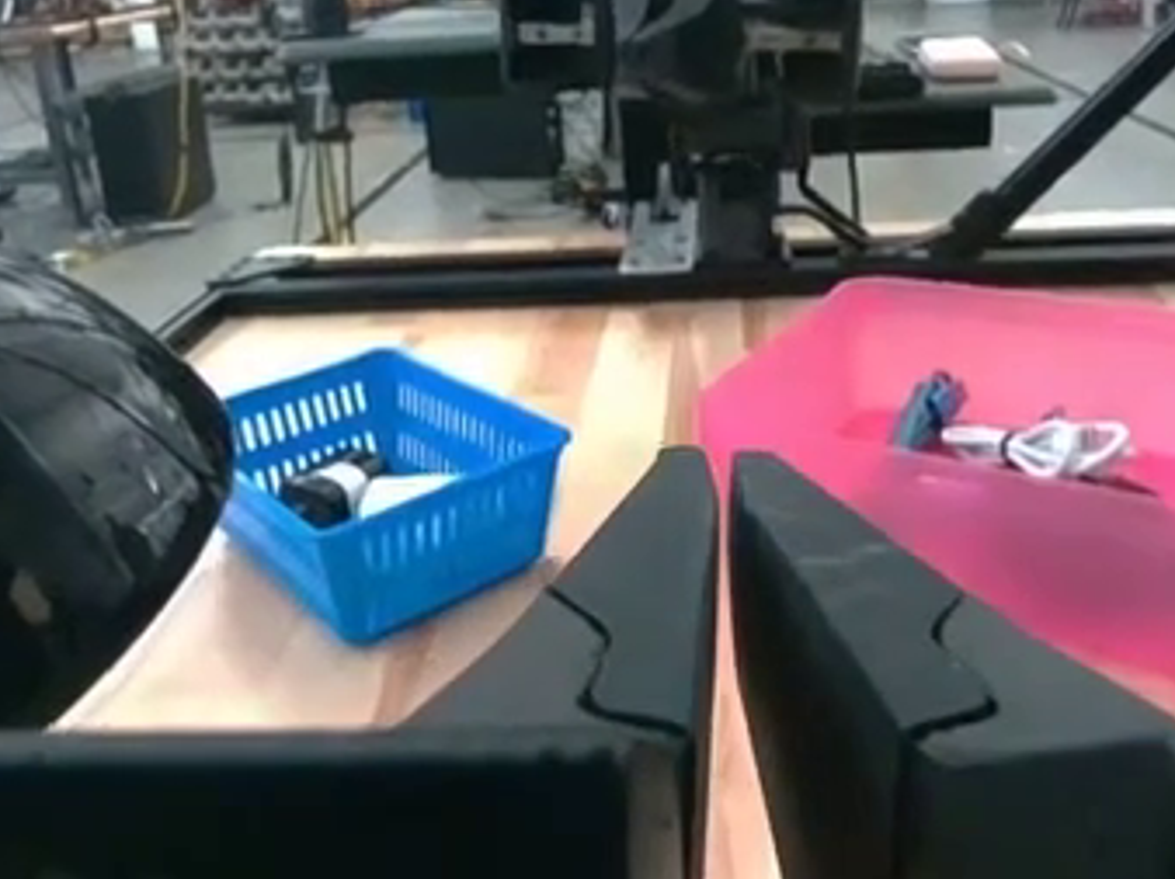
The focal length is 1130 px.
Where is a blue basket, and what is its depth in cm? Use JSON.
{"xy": [380, 571], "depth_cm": 45.3}
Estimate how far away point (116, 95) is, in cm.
355.3
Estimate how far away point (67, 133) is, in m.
3.706
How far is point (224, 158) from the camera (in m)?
4.007
